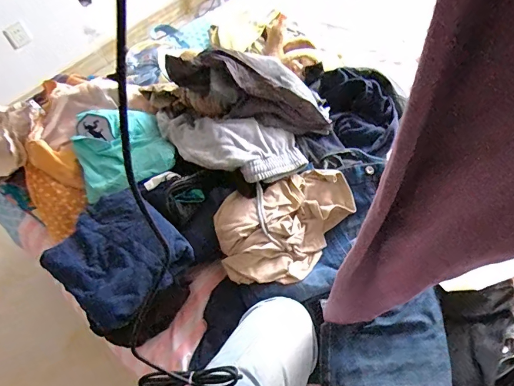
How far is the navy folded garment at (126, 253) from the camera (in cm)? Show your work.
Edge pixels: (91, 327), (189, 241)
True span: about 24.8 cm
Apparent span = sqrt((189 - 91)^2 + (327 - 241)^2) = 130 px
Focal length: about 390 px
Depth = focal length * true span / apparent span = 390 * 24.8 / 130 = 74.4 cm
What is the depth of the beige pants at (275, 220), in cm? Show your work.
Edge pixels: (215, 213), (354, 212)
True span: about 30.0 cm
Apparent span = sqrt((354 - 215)^2 + (213 - 212)^2) = 139 px
Depth = focal length * true span / apparent span = 390 * 30.0 / 139 = 84.2 cm
